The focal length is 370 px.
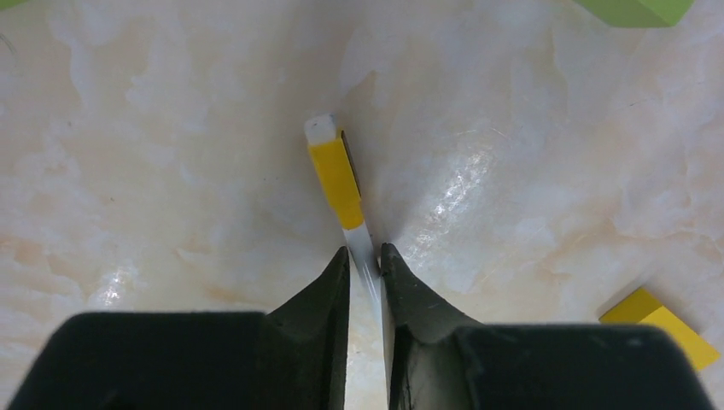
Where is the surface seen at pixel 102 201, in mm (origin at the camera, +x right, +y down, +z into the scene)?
(-101, -2, 139)

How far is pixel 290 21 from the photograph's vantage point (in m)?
0.12

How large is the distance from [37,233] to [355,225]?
0.414 feet

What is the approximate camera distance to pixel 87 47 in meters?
0.12

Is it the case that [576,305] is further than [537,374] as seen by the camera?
Yes

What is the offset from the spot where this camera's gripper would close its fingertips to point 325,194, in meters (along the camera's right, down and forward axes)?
(-0.015, -0.023, -0.017)

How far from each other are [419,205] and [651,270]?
11.0 cm

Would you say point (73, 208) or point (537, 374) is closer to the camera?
point (537, 374)

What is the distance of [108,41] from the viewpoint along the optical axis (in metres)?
0.12

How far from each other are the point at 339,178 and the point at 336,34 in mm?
47

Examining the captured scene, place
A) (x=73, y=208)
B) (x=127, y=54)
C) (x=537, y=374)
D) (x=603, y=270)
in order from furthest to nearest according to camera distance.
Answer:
(x=603, y=270), (x=73, y=208), (x=127, y=54), (x=537, y=374)

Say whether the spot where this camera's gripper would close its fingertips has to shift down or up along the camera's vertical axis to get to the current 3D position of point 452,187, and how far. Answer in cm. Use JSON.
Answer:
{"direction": "up", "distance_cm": 2.6}

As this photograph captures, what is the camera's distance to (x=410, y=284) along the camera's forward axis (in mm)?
102

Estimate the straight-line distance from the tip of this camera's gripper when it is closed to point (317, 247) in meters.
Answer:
0.02

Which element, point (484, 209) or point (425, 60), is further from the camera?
point (484, 209)

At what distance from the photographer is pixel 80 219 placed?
14.2cm

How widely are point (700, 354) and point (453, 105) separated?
0.16m

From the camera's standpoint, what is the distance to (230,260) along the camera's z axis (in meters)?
0.15

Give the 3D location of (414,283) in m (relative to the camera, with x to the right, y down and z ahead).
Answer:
(0.013, 0.022, 0.103)

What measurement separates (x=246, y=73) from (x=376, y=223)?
0.235ft

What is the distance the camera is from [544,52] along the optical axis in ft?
0.40

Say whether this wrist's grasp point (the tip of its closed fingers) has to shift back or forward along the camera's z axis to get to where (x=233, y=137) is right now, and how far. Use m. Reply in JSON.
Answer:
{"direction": "back", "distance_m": 0.019}

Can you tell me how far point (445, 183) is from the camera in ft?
0.46

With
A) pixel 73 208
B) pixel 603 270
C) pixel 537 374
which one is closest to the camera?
pixel 537 374

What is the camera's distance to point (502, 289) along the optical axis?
16.4 cm

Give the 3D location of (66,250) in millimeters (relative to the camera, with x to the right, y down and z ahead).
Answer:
(-122, 18, 148)

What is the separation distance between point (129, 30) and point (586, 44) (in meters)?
0.15
